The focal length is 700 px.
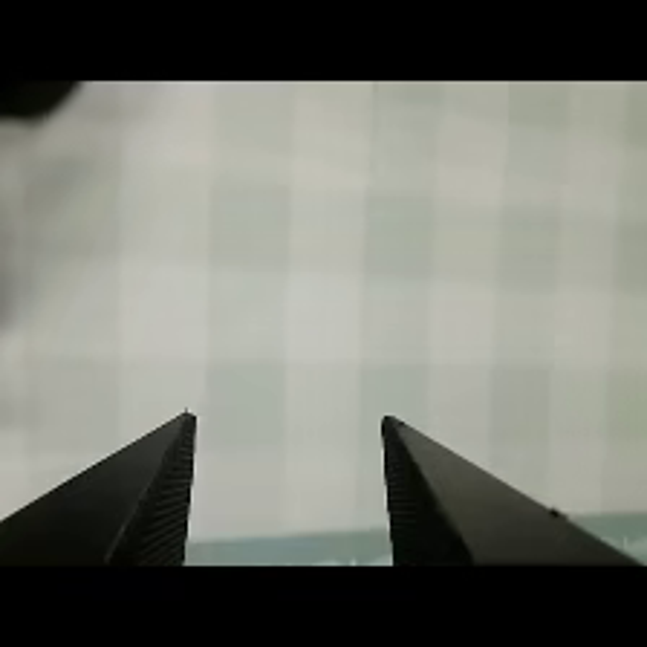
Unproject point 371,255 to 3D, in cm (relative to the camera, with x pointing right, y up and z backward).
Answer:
(3.4, 3.9, -33.8)

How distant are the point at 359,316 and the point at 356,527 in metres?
0.105

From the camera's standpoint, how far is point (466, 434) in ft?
1.190

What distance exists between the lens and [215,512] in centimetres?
32.3

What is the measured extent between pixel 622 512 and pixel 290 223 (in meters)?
0.255

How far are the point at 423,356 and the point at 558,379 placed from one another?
8.5 cm

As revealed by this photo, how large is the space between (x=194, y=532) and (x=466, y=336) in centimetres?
16.6

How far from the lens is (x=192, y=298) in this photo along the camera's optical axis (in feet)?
1.022

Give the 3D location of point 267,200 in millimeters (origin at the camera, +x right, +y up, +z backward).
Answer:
(-16, 62, -319)

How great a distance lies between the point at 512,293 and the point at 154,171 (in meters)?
0.192

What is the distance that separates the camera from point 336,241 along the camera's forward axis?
33.1 centimetres

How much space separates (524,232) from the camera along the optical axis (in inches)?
14.36

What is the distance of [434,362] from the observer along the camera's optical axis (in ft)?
1.160

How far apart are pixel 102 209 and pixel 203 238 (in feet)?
0.147

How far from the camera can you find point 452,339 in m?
0.356

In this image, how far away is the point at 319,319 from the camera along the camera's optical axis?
0.332 m

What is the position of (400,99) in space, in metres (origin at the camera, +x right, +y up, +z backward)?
(0.047, 0.113, -0.334)

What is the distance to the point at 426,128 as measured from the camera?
13.38 inches
